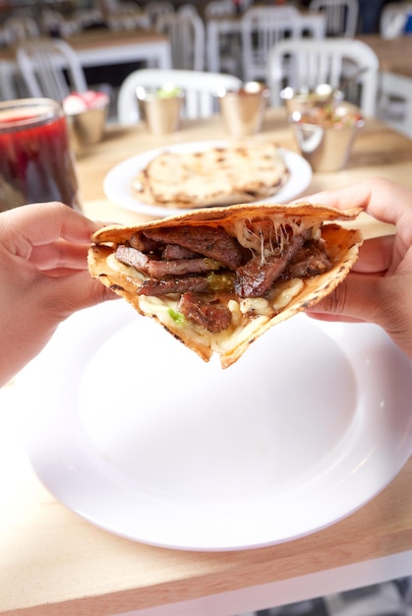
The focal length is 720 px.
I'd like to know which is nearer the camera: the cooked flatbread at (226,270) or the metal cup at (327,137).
The cooked flatbread

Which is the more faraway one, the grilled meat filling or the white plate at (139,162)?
The white plate

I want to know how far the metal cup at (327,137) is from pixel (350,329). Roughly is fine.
29 cm

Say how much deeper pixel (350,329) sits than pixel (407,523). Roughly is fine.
12 cm

